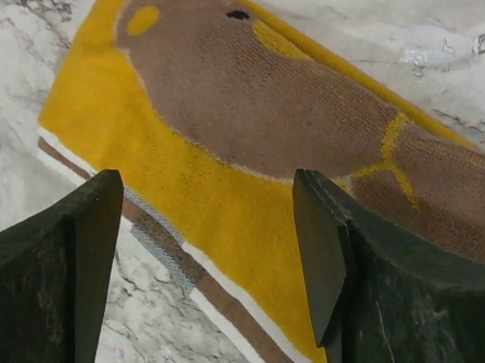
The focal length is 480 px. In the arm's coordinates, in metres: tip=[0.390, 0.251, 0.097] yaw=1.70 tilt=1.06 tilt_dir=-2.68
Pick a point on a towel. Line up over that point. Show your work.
Towel: pixel (201, 101)
Spot straight below the gripper: (281, 174)
Error right in the image ≈ -0.032 m
Error up in the image ≈ 0.031 m
Image right, in the arm's axes = (cos(yaw), sin(yaw)) = (cos(1.70), sin(1.70)) = (-0.129, 0.992)
Image up, in the arm's axes = (-sin(yaw), cos(yaw)) = (-0.992, -0.129)
Move = error right × image right + error up × image up = -0.032 × (-0.129, 0.992) + 0.031 × (-0.992, -0.129) = (-0.027, -0.036) m
Target = tip + move = (0.390, 0.251) + (-0.027, -0.036) = (0.363, 0.215) m
Distance to move = √((-0.027)² + (-0.036)²) = 0.045 m
Lined up before the move (within 0.02 m)? 0.045 ≥ 0.02, so no
